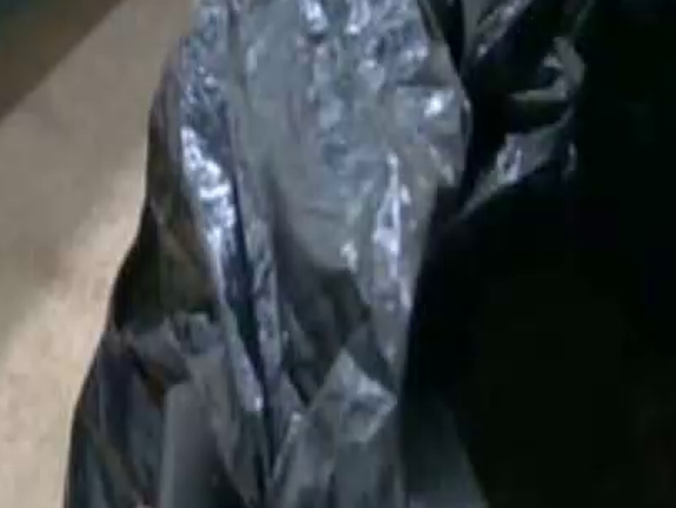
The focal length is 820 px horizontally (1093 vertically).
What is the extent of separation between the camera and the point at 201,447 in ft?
0.36

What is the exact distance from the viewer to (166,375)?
4.73 inches

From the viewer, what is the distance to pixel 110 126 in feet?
2.90

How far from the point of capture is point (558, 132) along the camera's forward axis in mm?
163

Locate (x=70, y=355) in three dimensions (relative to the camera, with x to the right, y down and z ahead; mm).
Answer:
(-229, 64, 672)

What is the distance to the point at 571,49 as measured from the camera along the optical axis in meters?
0.17

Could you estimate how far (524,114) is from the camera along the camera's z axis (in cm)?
15.8

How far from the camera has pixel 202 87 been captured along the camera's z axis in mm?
124

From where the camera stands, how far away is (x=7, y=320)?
0.68 meters

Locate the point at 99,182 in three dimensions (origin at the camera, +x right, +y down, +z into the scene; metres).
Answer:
(-0.247, -0.056, 0.823)

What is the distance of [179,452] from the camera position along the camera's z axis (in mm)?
110
